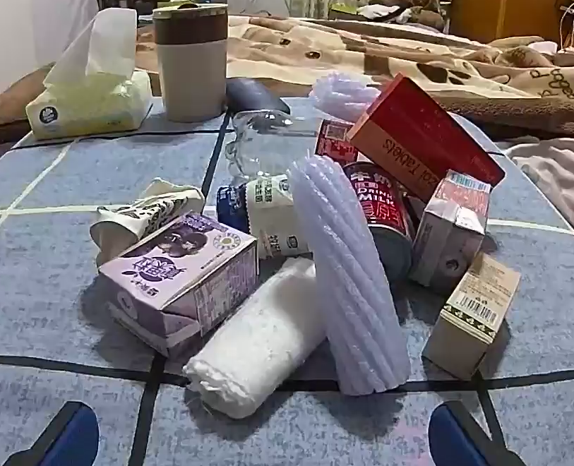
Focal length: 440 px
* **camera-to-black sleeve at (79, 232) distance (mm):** No black sleeve in this image.
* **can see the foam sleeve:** Y.
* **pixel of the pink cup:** Not in this picture.
